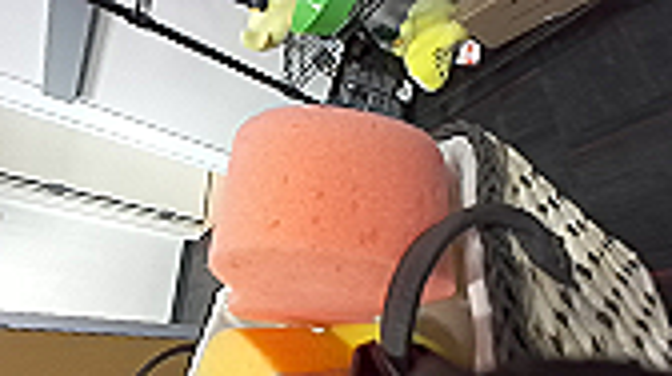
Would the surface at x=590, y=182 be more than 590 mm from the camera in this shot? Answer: Yes
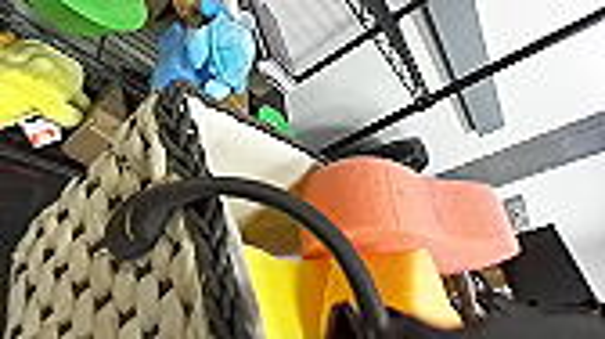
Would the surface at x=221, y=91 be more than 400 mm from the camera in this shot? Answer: Yes
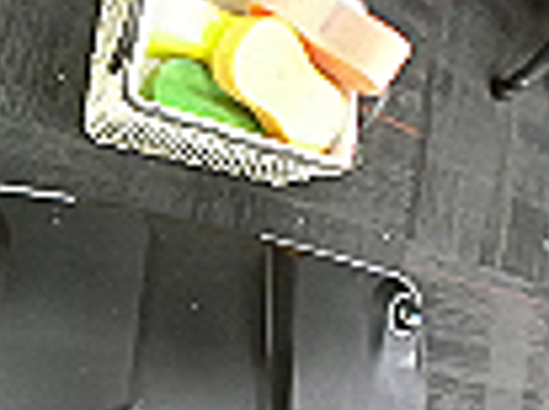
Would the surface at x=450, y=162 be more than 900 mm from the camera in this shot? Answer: Yes
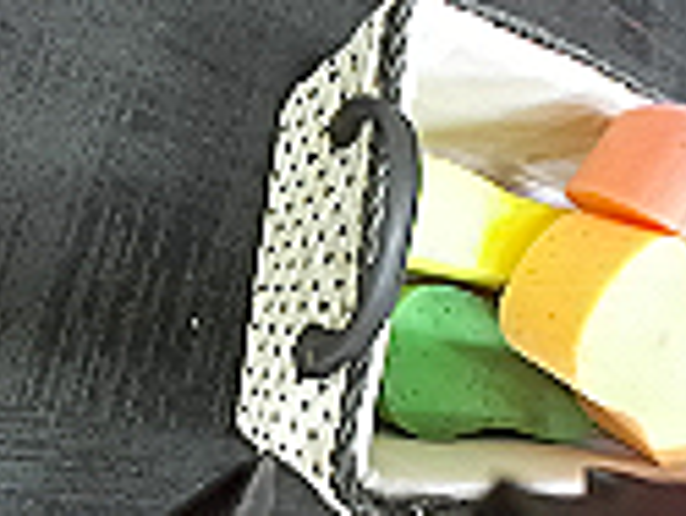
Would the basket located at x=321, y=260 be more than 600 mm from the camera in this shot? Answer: No
